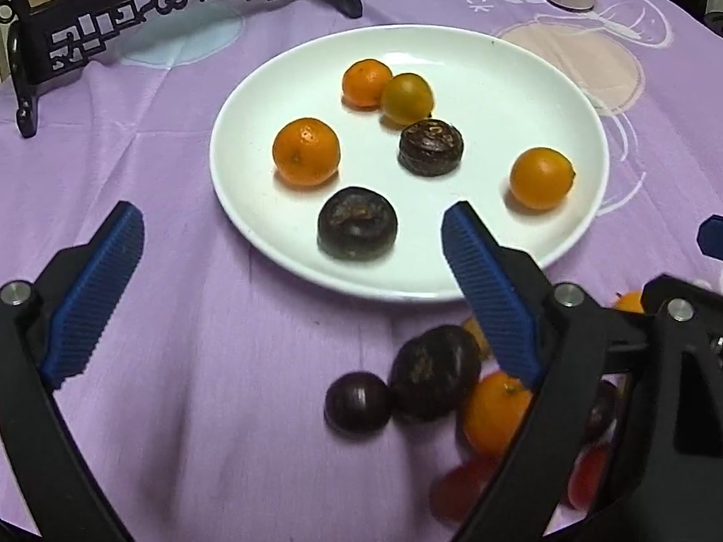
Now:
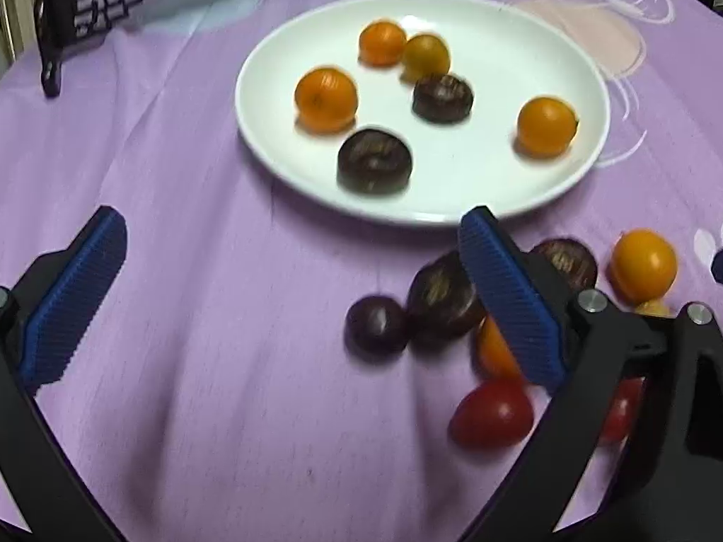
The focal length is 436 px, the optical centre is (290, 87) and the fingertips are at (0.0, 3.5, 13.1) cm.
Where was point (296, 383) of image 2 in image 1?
[277, 457]
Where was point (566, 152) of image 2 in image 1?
[561, 206]
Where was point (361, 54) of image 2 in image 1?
[344, 96]
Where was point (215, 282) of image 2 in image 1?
[193, 351]
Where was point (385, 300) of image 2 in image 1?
[367, 377]
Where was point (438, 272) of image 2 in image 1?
[423, 348]
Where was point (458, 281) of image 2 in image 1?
[442, 363]
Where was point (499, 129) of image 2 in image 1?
[490, 178]
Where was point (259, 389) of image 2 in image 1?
[242, 460]
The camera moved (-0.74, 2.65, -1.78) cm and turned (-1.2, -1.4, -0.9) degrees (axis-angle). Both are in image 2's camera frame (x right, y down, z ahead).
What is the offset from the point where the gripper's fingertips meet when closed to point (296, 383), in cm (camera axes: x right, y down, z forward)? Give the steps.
In image 1: (277, 457)
Lens distortion: too large to triangulate
Depth ~ 15.7 cm
Right of the camera ~ 0.2 cm
Down from the camera ~ 12.9 cm
Offset = (right, down, depth) - fingertips = (0.2, 12.9, 15.7) - (0.0, 3.5, 13.1) = (0.2, 9.4, 2.6) cm
Between the fingers? no
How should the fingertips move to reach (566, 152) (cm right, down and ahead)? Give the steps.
In image 1: (561, 206)
Lens distortion: too large to triangulate
Depth ~ 22.4 cm
Right of the camera ~ 16.7 cm
Down from the camera ~ 4.0 cm
Offset = (right, down, depth) - fingertips = (16.7, 4.0, 22.4) - (0.0, 3.5, 13.1) = (16.7, 0.5, 9.3) cm
Between the fingers? no
